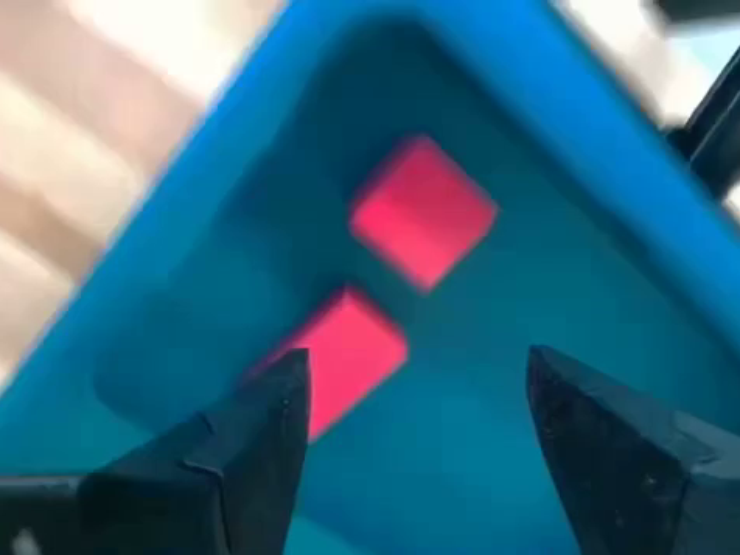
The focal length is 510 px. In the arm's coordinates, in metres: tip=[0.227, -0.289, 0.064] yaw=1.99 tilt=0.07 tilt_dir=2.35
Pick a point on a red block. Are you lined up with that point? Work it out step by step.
Red block: at (423, 212)
Going straight down, the gripper lands at: (395, 266)
Error right in the picture ≈ 0.005 m
Error up in the picture ≈ 0.025 m
Picture right, in the arm's axes = (cos(yaw), sin(yaw)) = (cos(1.99), sin(1.99)) = (-0.407, 0.913)
Picture up, in the arm's axes = (-sin(yaw), cos(yaw)) = (-0.913, -0.407)
Move = error right × picture right + error up × picture up = 0.005 × (-0.407, 0.913) + 0.025 × (-0.913, -0.407) = (-0.025, -0.006) m
Goal = tip + move = (0.227, -0.289) + (-0.025, -0.006) = (0.202, -0.295) m
Length of the move = √((-0.025)² + (-0.006)²) = 0.026 m
Lined up (within 0.02 m)? 0.026 ≥ 0.02, so no
